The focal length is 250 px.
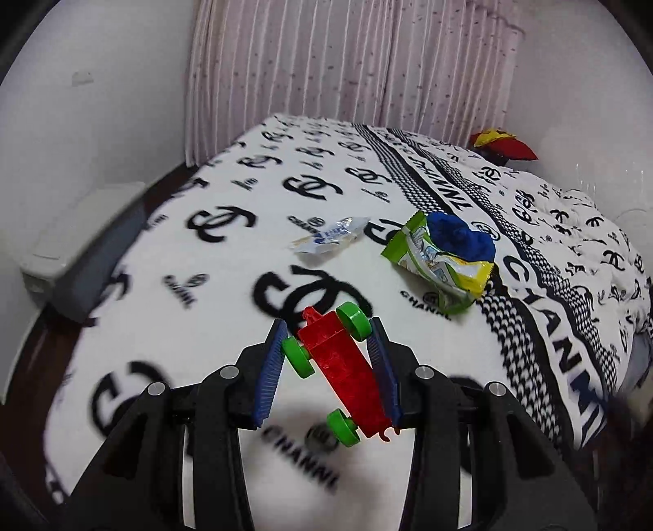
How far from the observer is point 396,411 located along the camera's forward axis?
64 millimetres

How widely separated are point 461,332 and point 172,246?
0.371m

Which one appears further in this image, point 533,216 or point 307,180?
point 533,216

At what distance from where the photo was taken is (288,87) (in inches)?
67.49

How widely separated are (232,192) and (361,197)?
0.246 metres

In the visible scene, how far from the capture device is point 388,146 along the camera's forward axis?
35.70 inches

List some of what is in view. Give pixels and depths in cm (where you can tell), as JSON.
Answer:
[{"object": "bed", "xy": [228, 269], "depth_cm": 26.9}, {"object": "grey bin", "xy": [77, 261]}]

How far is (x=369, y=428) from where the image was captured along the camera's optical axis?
97 mm

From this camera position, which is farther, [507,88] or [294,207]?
[507,88]

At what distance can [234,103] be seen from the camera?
1.755 meters

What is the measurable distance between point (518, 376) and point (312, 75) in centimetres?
226.0

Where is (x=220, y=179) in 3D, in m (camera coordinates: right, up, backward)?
(-0.229, 0.184, -0.478)

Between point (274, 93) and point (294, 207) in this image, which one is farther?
point (274, 93)

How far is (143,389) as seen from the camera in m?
0.146

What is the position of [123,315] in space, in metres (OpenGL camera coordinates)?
(-0.218, -0.053, -0.197)

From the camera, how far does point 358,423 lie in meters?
0.098

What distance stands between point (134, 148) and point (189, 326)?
1.741 m

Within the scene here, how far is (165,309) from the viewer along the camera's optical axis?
21.4 centimetres
